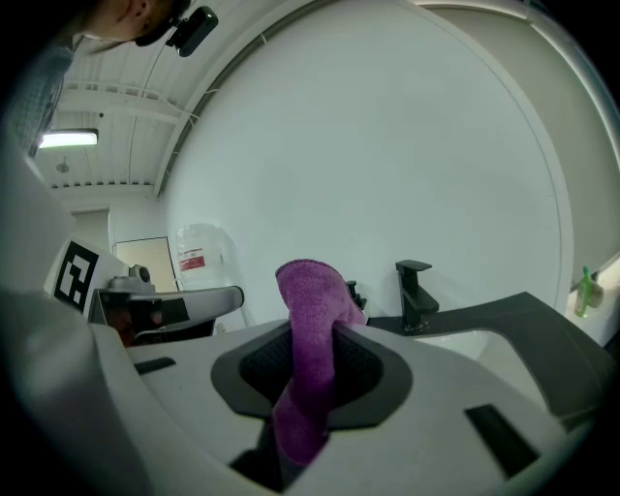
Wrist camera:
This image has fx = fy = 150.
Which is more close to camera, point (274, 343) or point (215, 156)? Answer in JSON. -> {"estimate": "point (274, 343)"}
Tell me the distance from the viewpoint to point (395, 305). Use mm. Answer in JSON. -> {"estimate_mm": 413}
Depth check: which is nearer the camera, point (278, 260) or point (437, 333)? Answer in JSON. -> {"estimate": "point (437, 333)"}
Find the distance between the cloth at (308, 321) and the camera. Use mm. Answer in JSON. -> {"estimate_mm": 84}
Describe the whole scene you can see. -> A gripper holds a purple cloth in front of a plain white wall, near a dark counter with a white sink and a black faucet. A large clear water jug with a red and white label stands to the left, and something bright green is at the far right. Part of a person is visible at the upper left, below a white ceiling with a lit lamp.
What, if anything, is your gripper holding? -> It is holding a purple cloth.
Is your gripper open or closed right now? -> It is closed around something held between its fingers.
